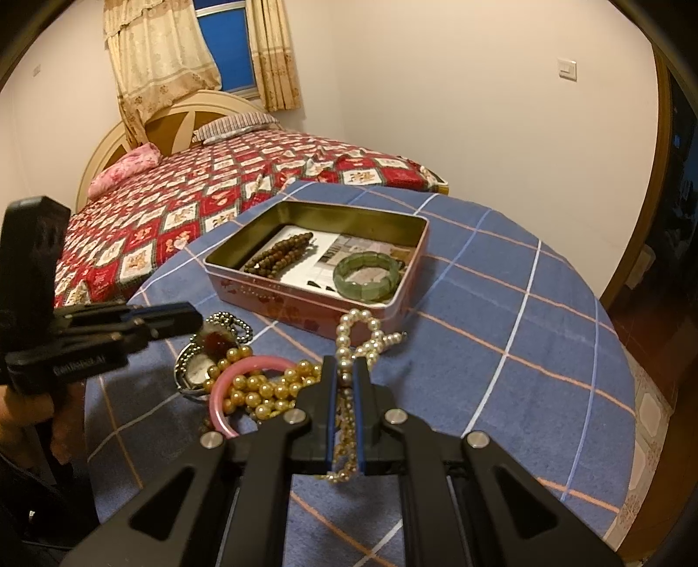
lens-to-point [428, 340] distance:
0.209 meters
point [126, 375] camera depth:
0.189 meters
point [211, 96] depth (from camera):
1.481 meters
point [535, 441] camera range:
0.127 meters
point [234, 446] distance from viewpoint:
0.065 meters
